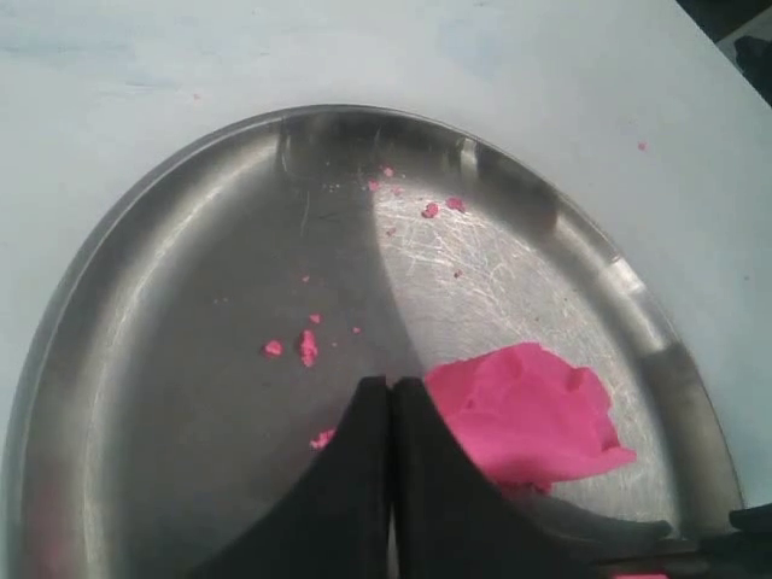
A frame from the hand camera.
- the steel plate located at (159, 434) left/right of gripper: left
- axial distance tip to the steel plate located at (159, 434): 2.6 cm
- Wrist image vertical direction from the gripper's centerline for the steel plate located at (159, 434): down
